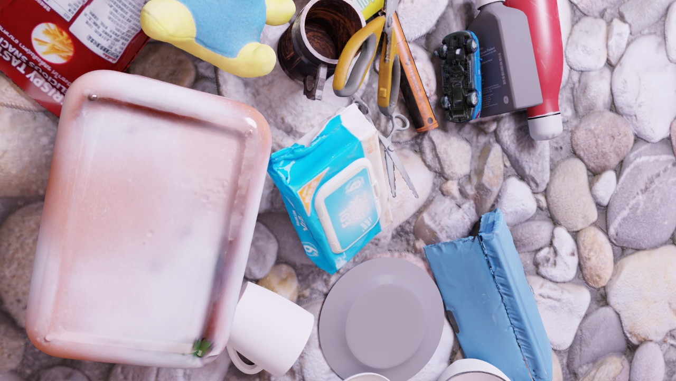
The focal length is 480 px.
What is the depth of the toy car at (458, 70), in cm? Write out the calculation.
Edge pixels: (455, 31), (465, 122)
Actual size ≈ 12.2 cm
Size in pixels = √((465 - 455)² + (122 - 31)²) = 92 px
Depth = focal length · actual size / size in pixels = 480 · 12.2 / 92 = 63.7 cm
